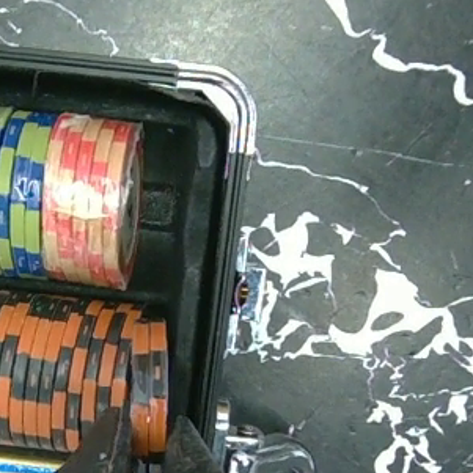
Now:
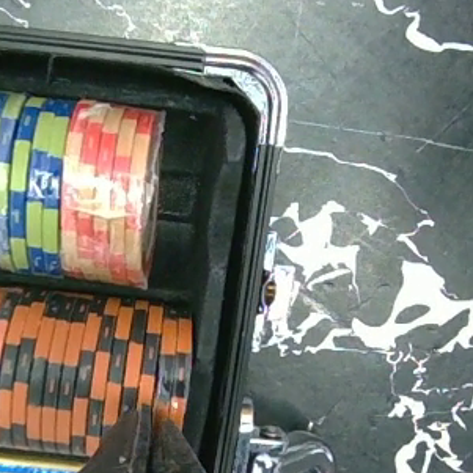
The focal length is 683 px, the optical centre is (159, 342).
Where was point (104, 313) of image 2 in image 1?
[85, 313]
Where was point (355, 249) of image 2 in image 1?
[331, 257]
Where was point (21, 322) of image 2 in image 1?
[6, 321]
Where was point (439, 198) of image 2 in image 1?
[410, 209]
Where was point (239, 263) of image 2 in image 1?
[214, 265]
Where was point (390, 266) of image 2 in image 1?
[365, 274]
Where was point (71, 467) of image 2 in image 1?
[54, 463]
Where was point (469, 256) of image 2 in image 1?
[440, 265]
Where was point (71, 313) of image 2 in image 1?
[54, 313]
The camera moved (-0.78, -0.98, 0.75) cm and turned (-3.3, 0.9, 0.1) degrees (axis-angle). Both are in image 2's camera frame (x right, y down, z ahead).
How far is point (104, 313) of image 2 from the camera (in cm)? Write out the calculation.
Same point in image 1: (85, 313)
Lens distortion: small
Corrected for the turn = (85, 313) rotated by (3.3, -0.9, -0.1) degrees = (74, 273)
Disparity in y = 273 − 313 = -40 px
Pixels from centre = 273 − 342 = -69 px
Depth = (focal length × move down − pixels from centre × move ahead) / disparity = (683 × (-0.98) − (-69) × 0.75) / (-40) = (-669.34 − (-51.75)) / (-40) = -617.59 / (-40) = 15.4 cm
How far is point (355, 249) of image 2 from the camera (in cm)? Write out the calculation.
Same point in image 1: (331, 257)
Lens distortion: small
Corrected for the turn = (331, 257) rotated by (3.3, -0.9, -0.1) degrees = (321, 217)
Disparity in x = 321 − 355 = -34 px
Pixels from centre = 321 − 159 = 162 px
Depth = (focal length × move right − pixels from centre × move ahead) / disparity = (683 × (-0.78) − 162 × 0.75) / (-34) = (-532.74 − 121.5) / (-34) = -654.24 / (-34) = 19.2 cm
